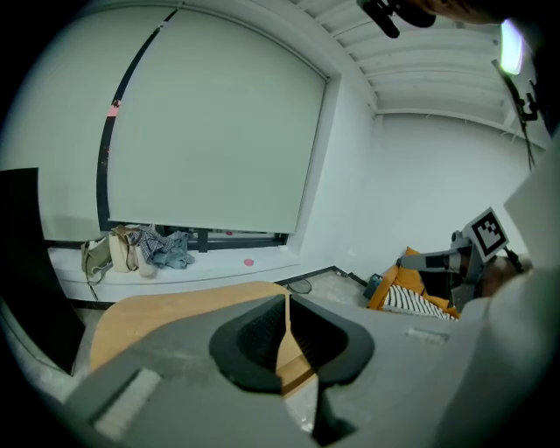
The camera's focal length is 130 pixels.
Question: What's the camera's distance to the point at <314, 218>? Answer in a sentence.
Answer: The range from the camera to the point at <314, 218> is 1.34 meters.

Question: Given the point at <234, 129> and the point at <272, 207>, return the one farther from the camera. Answer in a sentence.
Answer: From the camera's viewpoint, the farther of the point at <234, 129> and the point at <272, 207> is the point at <272, 207>.

Question: Estimate the true distance between the point at <314, 218> and the point at <299, 260>. Answer in a sentence.
Answer: A string stretched from the point at <314, 218> to the point at <299, 260> would measure 0.50 meters.

Question: Tell me the depth offset from the point at <199, 290> to the point at <350, 171>. Answer in a sentence.
Answer: Relative to the point at <199, 290>, the point at <350, 171> is further back by 0.83 meters.

Question: Measure the point at <304, 181> to the point at <350, 171>, straight line. Answer in a sentence.
Answer: The real-world distance between the point at <304, 181> and the point at <350, 171> is approximately 0.65 meters.

Question: Guess how far the point at <304, 181> is from the lens. Answer in a sentence.
Answer: The distance between the camera and the point at <304, 181> comes out to 1.30 meters.

Question: distance camera the point at <299, 260>
Answer in a sentence.
Answer: Relative to the camera, the point at <299, 260> sits at a depth of 1.44 meters.

